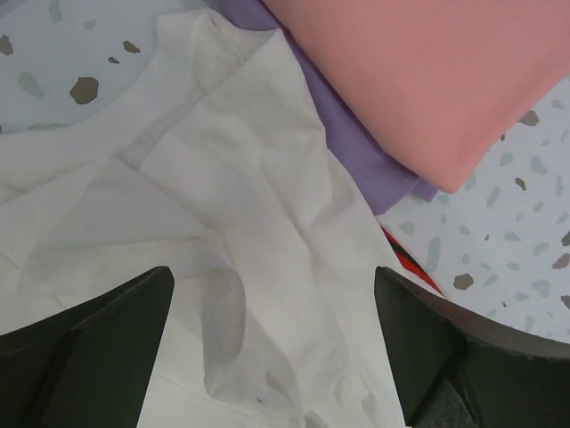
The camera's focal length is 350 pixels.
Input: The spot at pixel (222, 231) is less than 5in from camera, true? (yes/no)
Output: no
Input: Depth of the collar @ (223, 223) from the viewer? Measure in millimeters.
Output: 245
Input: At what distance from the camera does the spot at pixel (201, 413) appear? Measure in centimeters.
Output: 25.9
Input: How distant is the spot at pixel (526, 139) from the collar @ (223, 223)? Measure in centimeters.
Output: 25.7
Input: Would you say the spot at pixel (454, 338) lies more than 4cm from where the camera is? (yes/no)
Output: yes
